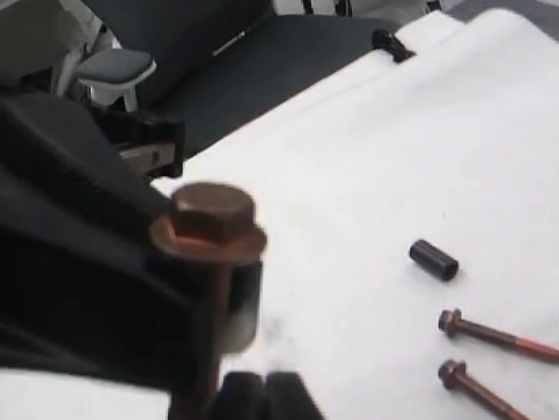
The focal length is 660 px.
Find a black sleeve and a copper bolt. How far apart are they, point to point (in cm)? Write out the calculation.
Black sleeve: at (436, 260), depth ≈ 46.5 cm
Copper bolt: at (213, 232), depth ≈ 10.6 cm
Offset across the image ≈ 12.9 cm
Depth offset = 46.5 - 10.6 = 35.9 cm
Distance = √(offset across the image² + depth offset²) = √(12.9² + 35.9²) = 38.1 cm
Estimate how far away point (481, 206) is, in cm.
51.1
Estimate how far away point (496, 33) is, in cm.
65.1
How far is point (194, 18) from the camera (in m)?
1.546
